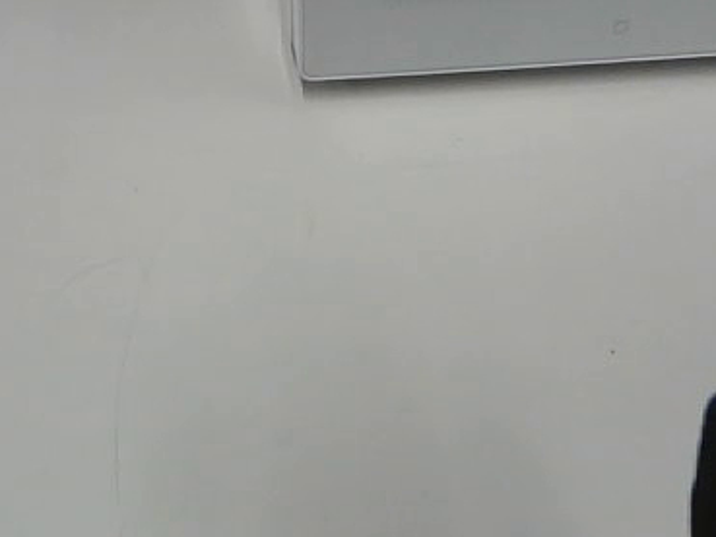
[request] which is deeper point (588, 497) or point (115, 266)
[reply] point (115, 266)
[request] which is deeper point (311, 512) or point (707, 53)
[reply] point (707, 53)
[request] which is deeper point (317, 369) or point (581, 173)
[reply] point (581, 173)
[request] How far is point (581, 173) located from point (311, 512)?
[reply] approximately 235mm
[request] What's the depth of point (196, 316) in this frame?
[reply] approximately 440mm
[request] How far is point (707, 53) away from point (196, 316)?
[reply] approximately 323mm
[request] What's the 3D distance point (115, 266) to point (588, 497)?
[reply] approximately 239mm
